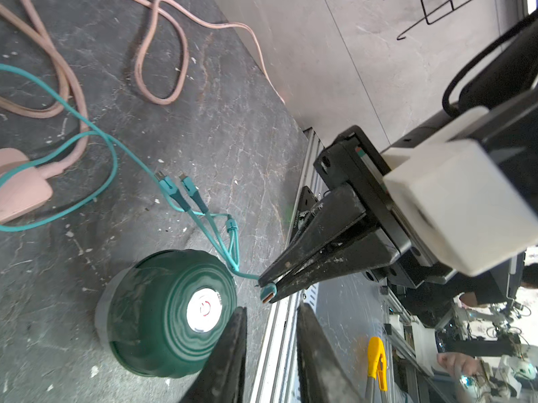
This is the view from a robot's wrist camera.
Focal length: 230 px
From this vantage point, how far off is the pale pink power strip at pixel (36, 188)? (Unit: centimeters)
17.5 cm, roughly.
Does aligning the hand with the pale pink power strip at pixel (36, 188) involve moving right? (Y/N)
N
